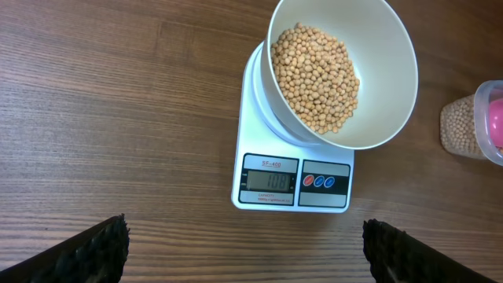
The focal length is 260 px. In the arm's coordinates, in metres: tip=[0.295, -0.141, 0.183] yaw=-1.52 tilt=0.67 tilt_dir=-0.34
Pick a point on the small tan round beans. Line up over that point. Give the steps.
Small tan round beans: pixel (314, 79)
Going straight down, the gripper lands at: (199, 198)
Offset right in the image ~ 0.111 m
Offset up in the image ~ 0.130 m
Image right, in the arm's axes = (cos(yaw), sin(yaw)) = (cos(-1.52), sin(-1.52)) = (0.051, -0.999)
Image up, in the arm's axes = (-sin(yaw), cos(yaw)) = (0.999, 0.051)
Move = offset right * image right + offset up * image up = 0.111 * (0.051, -0.999) + 0.130 * (0.999, 0.051) = (0.136, -0.104) m
New position = tip + move = (0.295, -0.141) + (0.136, -0.104) = (0.431, -0.245) m
Length of the move = sqrt(0.136**2 + (-0.104)**2) = 0.171 m
Lined up before moving (within 0.02 m)? 0.171 >= 0.02, so no
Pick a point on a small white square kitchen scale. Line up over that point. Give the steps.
Small white square kitchen scale: pixel (253, 126)
Going straight down, the gripper lands at: (199, 198)
Offset right in the image ~ 0.053 m
Offset up in the image ~ 0.078 m
Image right, in the arm's axes = (cos(yaw), sin(yaw)) = (cos(-1.52), sin(-1.52)) = (0.051, -0.999)
Image up, in the arm's axes = (-sin(yaw), cos(yaw)) = (0.999, 0.051)
Move = offset right * image right + offset up * image up = 0.053 * (0.051, -0.999) + 0.078 * (0.999, 0.051) = (0.081, -0.049) m
New position = tip + move = (0.295, -0.141) + (0.081, -0.049) = (0.376, -0.190) m
Length of the move = sqrt(0.081**2 + (-0.049)**2) = 0.095 m
Lined up before moving (within 0.02 m)? 0.095 >= 0.02, so no
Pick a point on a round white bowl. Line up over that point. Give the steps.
Round white bowl: pixel (385, 71)
Going straight down, the gripper lands at: (199, 198)
Offset right in the image ~ 0.195 m
Offset up in the image ~ 0.143 m
Image right, in the arm's axes = (cos(yaw), sin(yaw)) = (cos(-1.52), sin(-1.52)) = (0.051, -0.999)
Image up, in the arm's axes = (-sin(yaw), cos(yaw)) = (0.999, 0.051)
Move = offset right * image right + offset up * image up = 0.195 * (0.051, -0.999) + 0.143 * (0.999, 0.051) = (0.153, -0.188) m
New position = tip + move = (0.295, -0.141) + (0.153, -0.188) = (0.448, -0.329) m
Length of the move = sqrt(0.153**2 + (-0.188)**2) = 0.242 m
Lined up before moving (within 0.02 m)? 0.242 >= 0.02, so no
